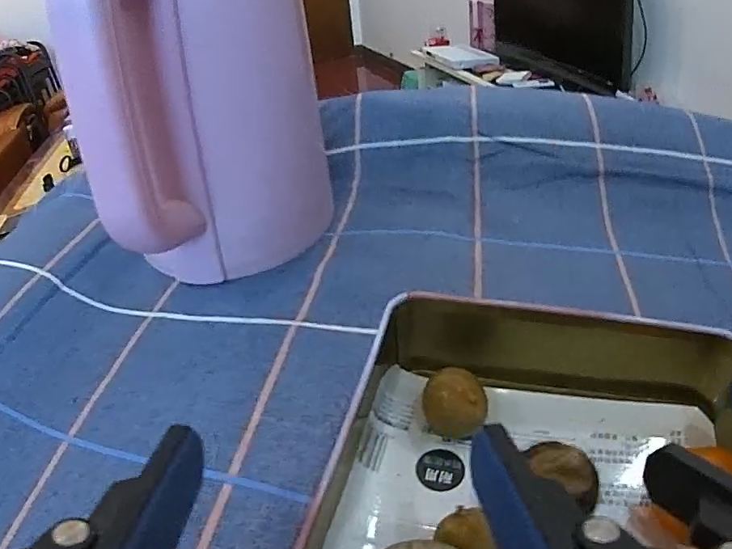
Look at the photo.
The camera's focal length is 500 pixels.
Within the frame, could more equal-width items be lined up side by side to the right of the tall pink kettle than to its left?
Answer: yes
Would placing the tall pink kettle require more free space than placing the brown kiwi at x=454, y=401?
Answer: yes
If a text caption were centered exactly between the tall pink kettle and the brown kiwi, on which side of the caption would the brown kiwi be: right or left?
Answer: right
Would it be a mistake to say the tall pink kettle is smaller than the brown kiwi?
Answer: yes
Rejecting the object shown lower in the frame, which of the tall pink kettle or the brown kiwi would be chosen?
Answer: the tall pink kettle
